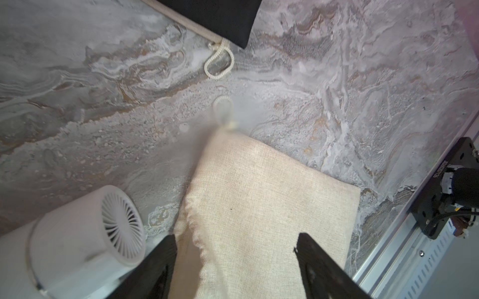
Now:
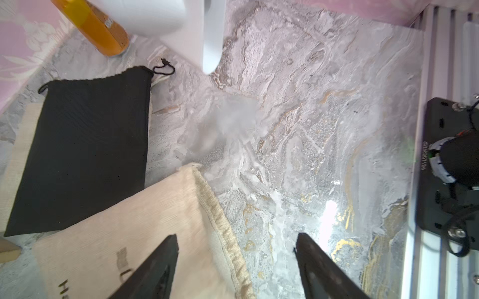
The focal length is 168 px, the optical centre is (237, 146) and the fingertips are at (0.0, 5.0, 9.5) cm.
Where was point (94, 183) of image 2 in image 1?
out of view
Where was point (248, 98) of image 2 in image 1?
[365, 25]
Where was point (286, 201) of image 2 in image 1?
[349, 136]
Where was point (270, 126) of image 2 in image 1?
[368, 67]
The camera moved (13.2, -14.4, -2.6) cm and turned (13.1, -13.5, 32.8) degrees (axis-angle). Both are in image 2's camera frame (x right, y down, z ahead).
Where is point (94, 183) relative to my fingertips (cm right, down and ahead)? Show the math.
In image 1: out of view, so can't triangulate
Depth ≈ 25.2 cm
Right of the camera ≈ -21.5 cm
Down from the camera ≈ 5.1 cm
From the fingertips = (right, down, depth) - fingertips = (-21.5, 5.1, 25.2) - (0.0, 5.0, 9.5) = (-21.5, 0.1, 15.7) cm
Is that point where the fingertips would close? no
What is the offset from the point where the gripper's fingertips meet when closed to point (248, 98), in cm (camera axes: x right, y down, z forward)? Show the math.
In image 1: (365, 25)
Lens distortion: small
With the camera's turn undone = (365, 25) rotated by (-13.1, 13.5, -32.8) degrees = (325, 5)
Parallax in y = 5 - 98 = -93 px
Pixels from centre = 5 - 146 = -141 px
Depth = (focal length * move down - pixels from centre * move ahead) / parallax = (168 * (-14.4) - (-141) * (-2.6)) / (-93) = (-2419.2 - 366.6) / (-93) = -2785.8 / (-93) = 30.0 cm
Right of the camera ≈ 1.9 cm
Down from the camera ≈ -8.0 cm
From the fingertips = (right, down, depth) - fingertips = (1.9, -8.0, 30.0) - (0.0, 5.0, 9.5) = (1.9, -13.0, 20.5) cm
Is that point where the fingertips would close? no
